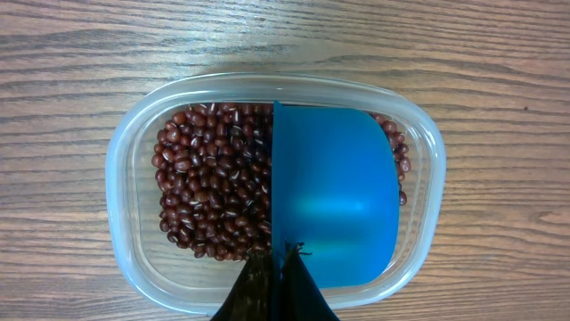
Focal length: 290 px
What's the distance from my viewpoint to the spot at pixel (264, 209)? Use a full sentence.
The spot at pixel (264, 209) appears at a camera distance of 15.4 centimetres.
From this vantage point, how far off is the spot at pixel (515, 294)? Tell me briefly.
The depth of the spot at pixel (515, 294) is 28.0 centimetres.
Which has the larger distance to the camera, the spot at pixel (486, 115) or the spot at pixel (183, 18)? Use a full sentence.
Between the spot at pixel (486, 115) and the spot at pixel (183, 18), the greater distance from the camera belongs to the spot at pixel (486, 115).
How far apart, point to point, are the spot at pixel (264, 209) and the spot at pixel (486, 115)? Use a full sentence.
The Euclidean distance from the spot at pixel (264, 209) to the spot at pixel (486, 115) measures 18.6 centimetres.
